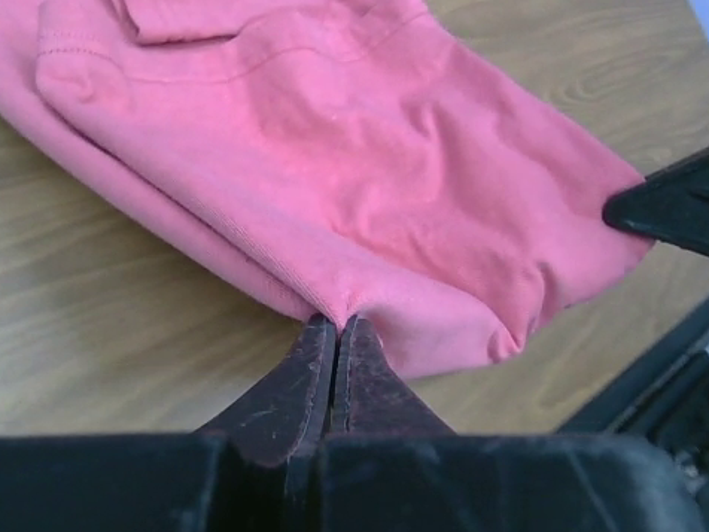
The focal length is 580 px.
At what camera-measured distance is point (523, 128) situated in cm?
27.4

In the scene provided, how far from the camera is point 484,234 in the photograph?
0.25 m

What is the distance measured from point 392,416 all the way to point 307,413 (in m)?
0.01

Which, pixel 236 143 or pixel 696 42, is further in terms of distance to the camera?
pixel 696 42

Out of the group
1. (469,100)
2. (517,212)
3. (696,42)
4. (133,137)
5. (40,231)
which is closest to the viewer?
(133,137)

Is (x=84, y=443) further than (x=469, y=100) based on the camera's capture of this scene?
No

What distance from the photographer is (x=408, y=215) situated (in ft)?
0.88

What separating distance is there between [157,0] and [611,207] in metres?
0.23

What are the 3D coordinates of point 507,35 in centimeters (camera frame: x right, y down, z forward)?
(11.0, -16.6, 41.5)

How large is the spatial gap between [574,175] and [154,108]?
18.7cm

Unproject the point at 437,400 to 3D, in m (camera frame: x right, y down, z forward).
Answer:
(0.043, 0.069, 0.300)

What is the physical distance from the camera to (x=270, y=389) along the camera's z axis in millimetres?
96

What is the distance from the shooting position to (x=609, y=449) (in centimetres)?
3.3

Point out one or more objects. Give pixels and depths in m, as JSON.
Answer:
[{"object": "salmon-pink t-shirt", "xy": [334, 124], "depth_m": 0.274}]

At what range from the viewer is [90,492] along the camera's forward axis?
0.03 m

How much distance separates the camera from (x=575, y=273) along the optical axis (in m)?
0.24

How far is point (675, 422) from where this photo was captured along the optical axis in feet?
1.23

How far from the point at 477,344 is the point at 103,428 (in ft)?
0.48
